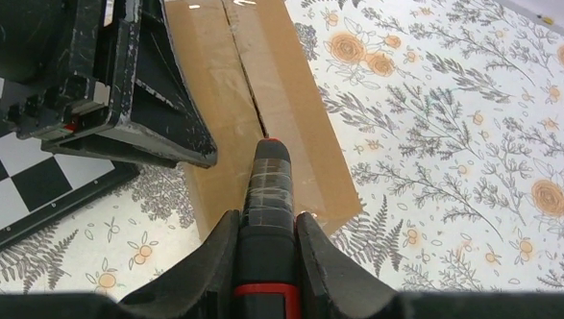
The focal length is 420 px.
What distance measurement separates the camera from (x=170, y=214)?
354 mm

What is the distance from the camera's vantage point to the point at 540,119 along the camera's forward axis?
1.549ft

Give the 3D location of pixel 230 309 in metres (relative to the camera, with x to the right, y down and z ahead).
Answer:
(-0.014, 0.040, 0.109)

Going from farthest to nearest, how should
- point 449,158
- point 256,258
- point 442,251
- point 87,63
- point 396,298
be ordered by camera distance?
point 449,158 > point 442,251 > point 87,63 > point 256,258 > point 396,298

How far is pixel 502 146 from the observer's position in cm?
44.7

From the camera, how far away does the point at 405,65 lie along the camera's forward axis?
0.468 m

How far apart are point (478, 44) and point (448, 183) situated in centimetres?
19.4

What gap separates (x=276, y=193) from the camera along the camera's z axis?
147 mm

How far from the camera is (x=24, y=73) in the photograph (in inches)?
7.19

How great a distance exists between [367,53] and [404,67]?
44mm

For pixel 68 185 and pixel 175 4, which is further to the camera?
pixel 68 185

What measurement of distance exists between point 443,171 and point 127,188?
0.996 feet

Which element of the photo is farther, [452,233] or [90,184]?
[452,233]

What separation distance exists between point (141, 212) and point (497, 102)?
0.395 metres

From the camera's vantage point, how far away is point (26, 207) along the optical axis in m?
0.315

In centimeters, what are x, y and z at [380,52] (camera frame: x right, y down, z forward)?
(10.9, -11.9, 46.8)

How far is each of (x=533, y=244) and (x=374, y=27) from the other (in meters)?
0.283

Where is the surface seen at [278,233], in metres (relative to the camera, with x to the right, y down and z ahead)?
(-0.001, 0.022, 0.125)

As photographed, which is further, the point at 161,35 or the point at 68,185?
the point at 68,185

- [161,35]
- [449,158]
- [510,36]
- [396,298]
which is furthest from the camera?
[510,36]

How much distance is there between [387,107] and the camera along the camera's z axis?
0.440 metres

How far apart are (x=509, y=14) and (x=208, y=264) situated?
571 millimetres

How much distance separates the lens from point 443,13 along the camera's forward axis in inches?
20.10
